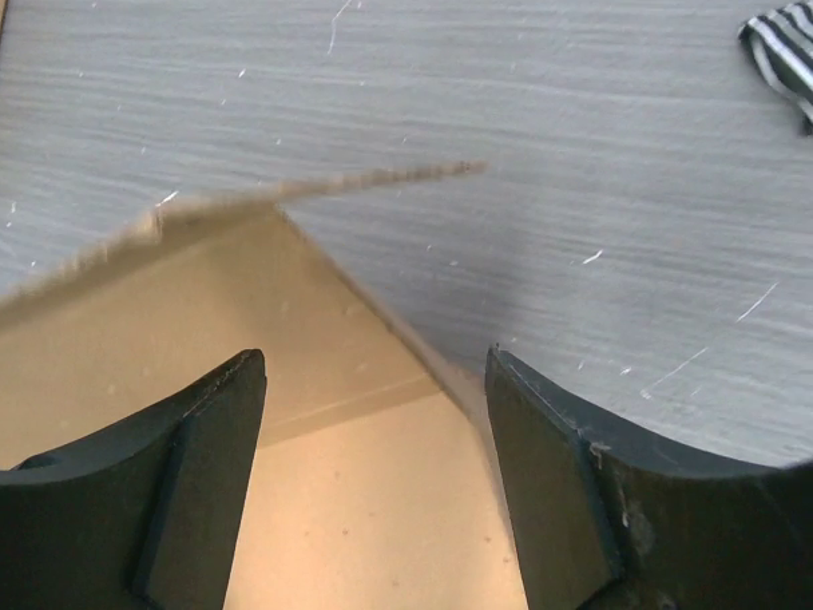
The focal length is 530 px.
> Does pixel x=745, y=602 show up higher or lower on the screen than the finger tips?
Pixel x=745, y=602 is lower in the image.
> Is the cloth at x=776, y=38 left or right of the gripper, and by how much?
It comes to 230 mm right.
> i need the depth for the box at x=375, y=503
Its depth is about 354 mm.
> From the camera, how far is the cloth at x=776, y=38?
Its depth is about 298 mm.
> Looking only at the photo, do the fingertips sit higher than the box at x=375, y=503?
Yes.
